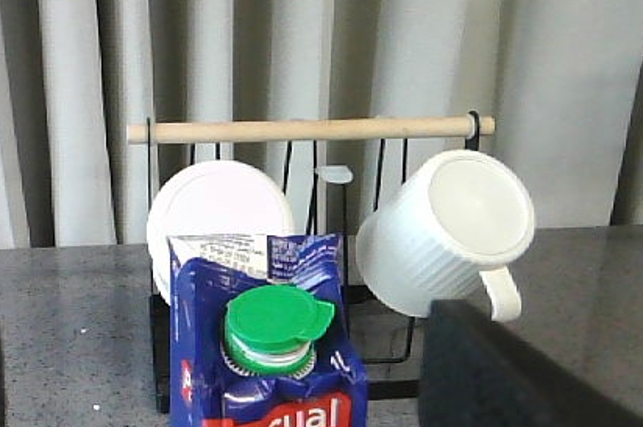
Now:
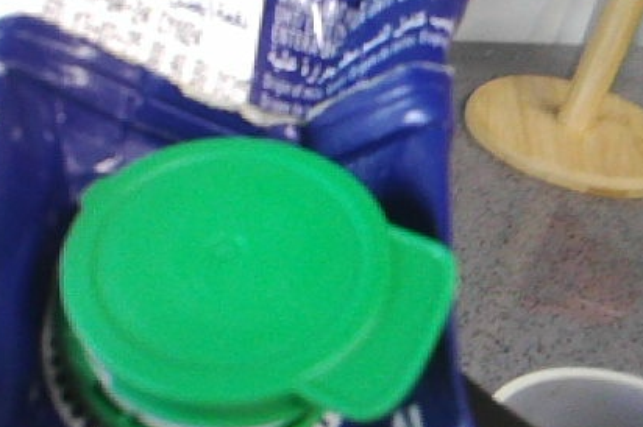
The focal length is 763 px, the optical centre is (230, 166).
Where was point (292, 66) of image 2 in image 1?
moved
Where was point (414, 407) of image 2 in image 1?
on the gripper
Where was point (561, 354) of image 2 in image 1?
out of view
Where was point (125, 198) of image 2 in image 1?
moved
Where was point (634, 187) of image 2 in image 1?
out of view
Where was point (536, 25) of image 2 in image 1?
out of view
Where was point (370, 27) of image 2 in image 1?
moved
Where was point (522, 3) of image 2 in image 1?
out of view
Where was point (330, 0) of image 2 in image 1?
moved
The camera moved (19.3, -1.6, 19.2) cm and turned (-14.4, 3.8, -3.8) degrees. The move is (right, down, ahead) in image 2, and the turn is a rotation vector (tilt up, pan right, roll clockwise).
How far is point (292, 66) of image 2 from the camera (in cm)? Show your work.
In image 1: it moved, so can't triangulate
Estimated depth ≈ 9.1 cm
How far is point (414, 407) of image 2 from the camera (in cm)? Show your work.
In image 1: it moves with the camera, so can't triangulate
Estimated depth ≈ 7.4 cm
